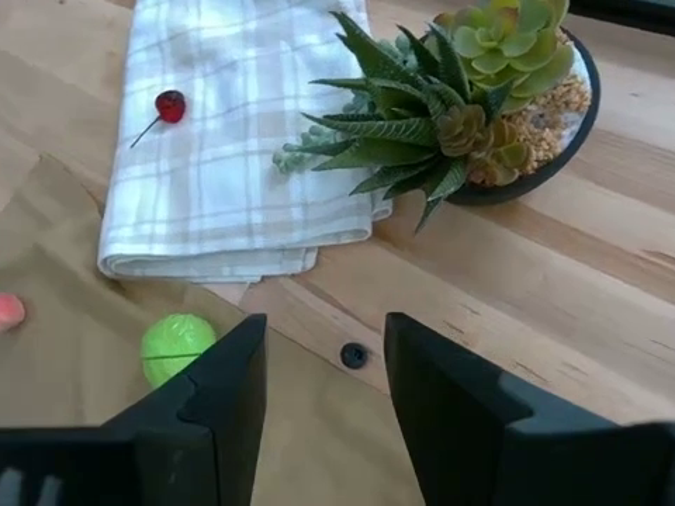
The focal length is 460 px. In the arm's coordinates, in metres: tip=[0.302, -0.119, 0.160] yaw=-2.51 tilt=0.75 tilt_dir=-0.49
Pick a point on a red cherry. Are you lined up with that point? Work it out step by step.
Red cherry: at (169, 104)
Going straight down, the gripper lands at: (417, 371)
Gap right in the picture ≈ -0.157 m
Gap up in the picture ≈ 0.190 m
Picture right, in the arm's axes = (cos(yaw), sin(yaw)) = (cos(-2.51), sin(-2.51)) = (-0.807, -0.590)
Picture up, in the arm's axes = (-sin(yaw), cos(yaw)) = (0.590, -0.807)
Move = gap right × picture right + gap up × picture up = -0.157 × (-0.807, -0.590) + 0.190 × (0.590, -0.807) = (0.239, -0.061) m
Goal = tip + move = (0.302, -0.119) + (0.239, -0.061) = (0.541, -0.180) m
Length of the move = √(0.239² + (-0.061)²) = 0.247 m
Lined up (within 0.02 m)? 0.247 ≥ 0.02, so no
